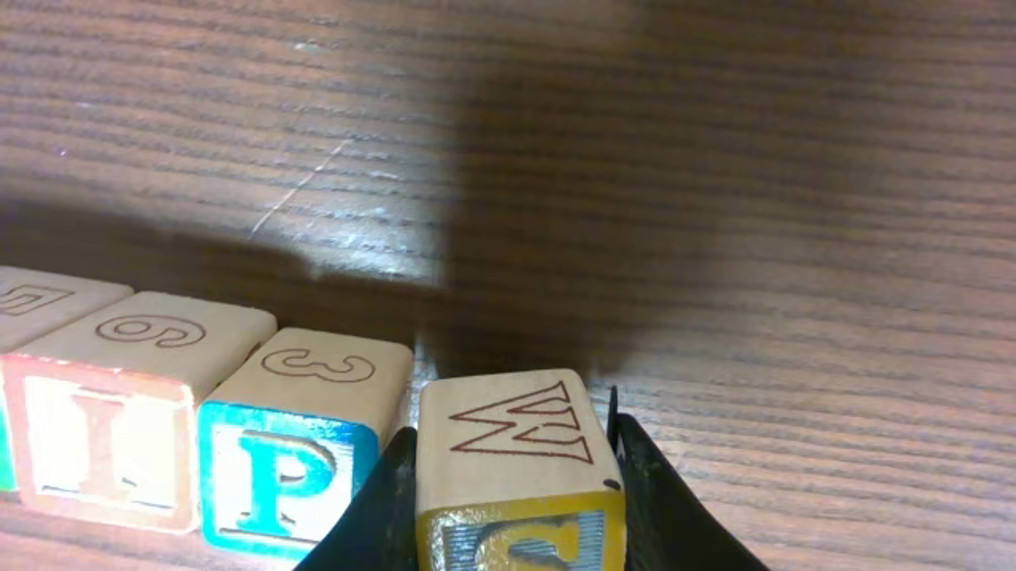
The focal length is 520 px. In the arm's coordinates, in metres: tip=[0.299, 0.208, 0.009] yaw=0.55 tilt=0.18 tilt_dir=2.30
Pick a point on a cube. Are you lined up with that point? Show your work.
Cube: at (519, 490)
Where the gripper would land: (501, 471)
Offset right in the image: about 0.004 m
Offset up in the image: about 0.012 m, after correcting for the viewing angle (in raw pixels, the point is below the landing spot)
Image right, in the arm's axes = (cos(yaw), sin(yaw)) = (cos(0.55), sin(0.55)) = (0.853, 0.523)
Image up, in the arm's axes = (-sin(yaw), cos(yaw)) = (-0.523, 0.853)
Move = offset right * image right + offset up * image up = 0.004 * (0.853, 0.523) + 0.012 * (-0.523, 0.853) = (-0.003, 0.012) m
Goal = tip + move = (0.299, 0.208) + (-0.003, 0.012) = (0.296, 0.220) m
Length of the move = sqrt((-0.003)^2 + 0.012^2) = 0.012 m
Lined up (within 0.02 m)? 0.012 < 0.02, so yes
